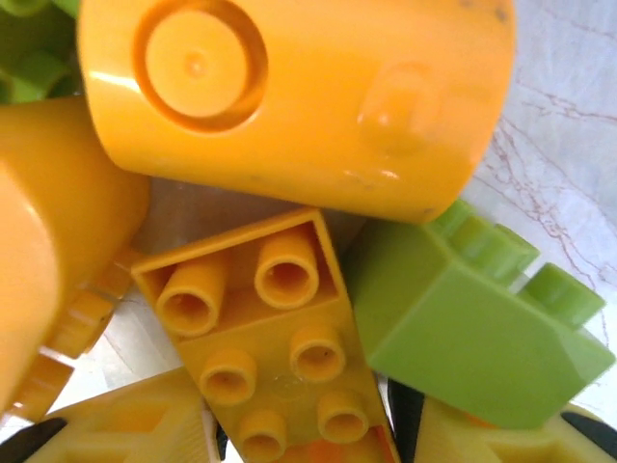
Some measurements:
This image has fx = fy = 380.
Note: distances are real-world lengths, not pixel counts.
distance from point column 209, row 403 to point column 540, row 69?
8.3 centimeters
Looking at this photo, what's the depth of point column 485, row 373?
5.2 centimeters
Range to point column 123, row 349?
8.8 centimeters
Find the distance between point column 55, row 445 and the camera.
5.6 centimeters
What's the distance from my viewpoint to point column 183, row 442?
5.8 centimeters
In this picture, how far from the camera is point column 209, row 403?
6.7 centimeters
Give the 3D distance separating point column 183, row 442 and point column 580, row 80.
9.1 centimeters
